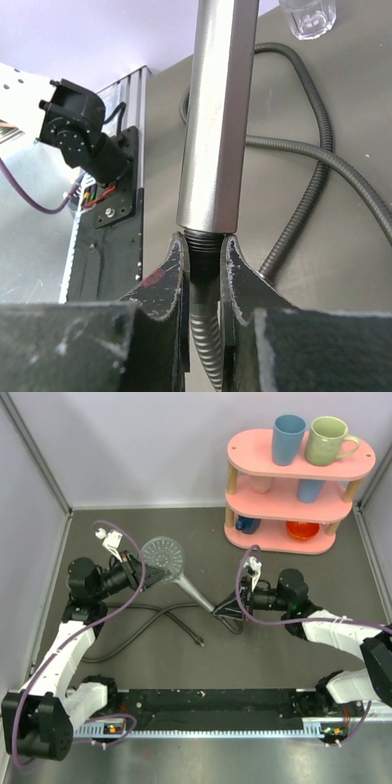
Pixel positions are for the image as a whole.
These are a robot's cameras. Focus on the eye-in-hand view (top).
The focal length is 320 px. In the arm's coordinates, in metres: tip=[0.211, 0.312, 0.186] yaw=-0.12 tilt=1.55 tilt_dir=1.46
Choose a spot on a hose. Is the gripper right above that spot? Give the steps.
Hose: pixel (326, 160)
Spot straight below the gripper: (209, 242)
Gap right in the picture ≈ 0.064 m
Gap up in the picture ≈ 0.160 m
Picture right, in the arm's axes = (cos(yaw), sin(yaw)) = (cos(-0.12), sin(-0.12)) = (0.993, -0.120)
Picture up, in the arm's axes = (-sin(yaw), cos(yaw)) = (0.120, 0.993)
Move = gap right × picture right + gap up × picture up = 0.064 × (0.993, -0.120) + 0.160 × (0.120, 0.993) = (0.083, 0.151) m
New position = tip + move = (0.211, 0.312) + (0.083, 0.151) = (0.294, 0.463) m
Distance to move = √(0.083² + 0.151²) = 0.172 m
Lined up (within 0.02 m)? 0.172 ≥ 0.02, so no
